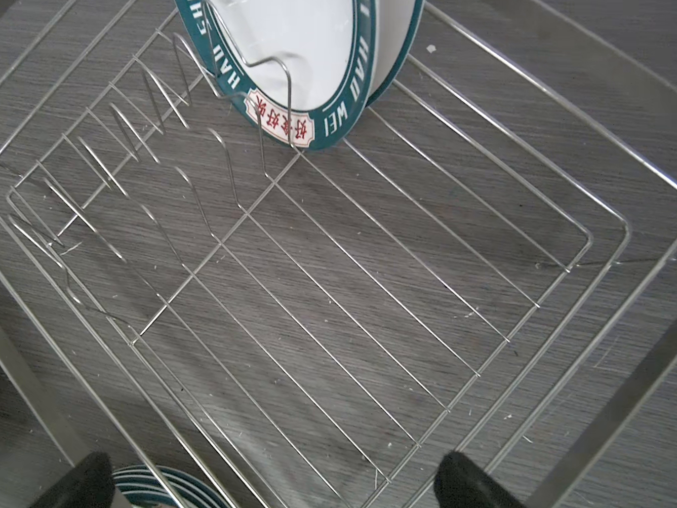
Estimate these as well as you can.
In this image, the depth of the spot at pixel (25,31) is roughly 12 inches.
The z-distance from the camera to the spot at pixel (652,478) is 10 inches.
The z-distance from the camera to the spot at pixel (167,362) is 10 inches.
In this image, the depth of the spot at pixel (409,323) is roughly 11 inches.
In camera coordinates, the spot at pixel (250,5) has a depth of 9 inches.
